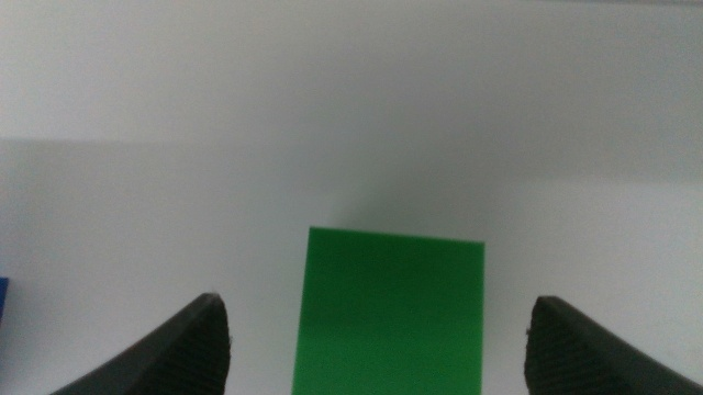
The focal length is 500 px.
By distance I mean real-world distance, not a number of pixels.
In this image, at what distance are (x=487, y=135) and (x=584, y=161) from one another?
0.038 metres

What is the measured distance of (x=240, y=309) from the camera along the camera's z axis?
179 millimetres

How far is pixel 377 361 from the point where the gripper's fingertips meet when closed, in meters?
0.020

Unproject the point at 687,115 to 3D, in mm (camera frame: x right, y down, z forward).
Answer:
(136, -33, 197)

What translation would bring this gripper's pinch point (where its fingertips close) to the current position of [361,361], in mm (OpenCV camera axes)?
(-3, 12, 16)

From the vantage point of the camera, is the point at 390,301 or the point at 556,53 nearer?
the point at 390,301

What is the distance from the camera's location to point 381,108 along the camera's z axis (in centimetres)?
19.7

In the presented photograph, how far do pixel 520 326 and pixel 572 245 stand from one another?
3.6 cm

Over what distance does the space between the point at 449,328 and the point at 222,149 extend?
0.109 meters

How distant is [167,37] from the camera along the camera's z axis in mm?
202

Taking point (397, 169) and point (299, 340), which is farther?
point (397, 169)

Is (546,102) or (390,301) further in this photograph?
(546,102)

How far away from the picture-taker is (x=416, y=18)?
207mm

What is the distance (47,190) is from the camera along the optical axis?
0.188m

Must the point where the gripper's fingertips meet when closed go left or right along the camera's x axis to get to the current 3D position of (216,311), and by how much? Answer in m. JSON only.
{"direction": "left", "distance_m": 0.035}

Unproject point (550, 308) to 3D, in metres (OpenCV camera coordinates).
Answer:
(0.045, 0.024, 0.109)

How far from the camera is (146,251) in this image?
18.3 centimetres

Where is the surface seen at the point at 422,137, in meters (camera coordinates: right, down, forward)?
(0.031, -0.024, 0.194)

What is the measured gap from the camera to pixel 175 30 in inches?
8.00

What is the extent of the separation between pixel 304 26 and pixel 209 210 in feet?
0.278

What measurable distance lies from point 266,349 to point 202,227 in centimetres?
5.0

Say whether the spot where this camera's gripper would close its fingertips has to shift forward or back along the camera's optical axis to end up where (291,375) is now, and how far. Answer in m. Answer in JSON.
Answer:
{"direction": "forward", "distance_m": 0.055}

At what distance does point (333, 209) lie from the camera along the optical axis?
0.187 meters

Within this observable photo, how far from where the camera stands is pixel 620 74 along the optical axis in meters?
0.201

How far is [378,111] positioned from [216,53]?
6.9cm
